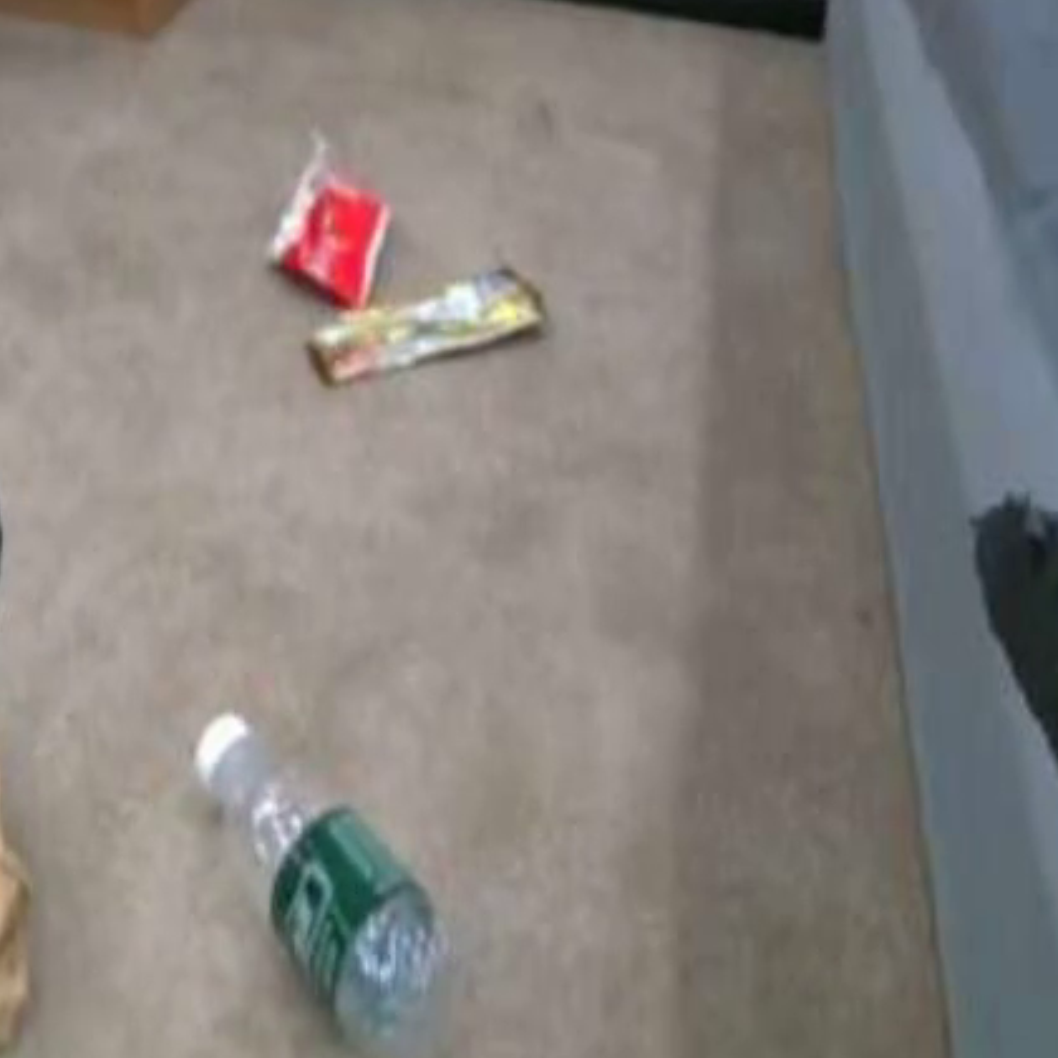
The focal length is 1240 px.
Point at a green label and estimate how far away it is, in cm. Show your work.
Location: (341, 875)
Edge pixels: (279, 866), (365, 924)
Size in pixels = √((365 - 279)² + (924 - 866)²) = 104 px
Physical size ≈ 5.0 cm
Distance from the camera = focal length · physical size / size in pixels = 1240 · 5.0 / 104 = 59.6 cm
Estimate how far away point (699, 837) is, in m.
0.71
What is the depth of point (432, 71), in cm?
149.2
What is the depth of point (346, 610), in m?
0.82
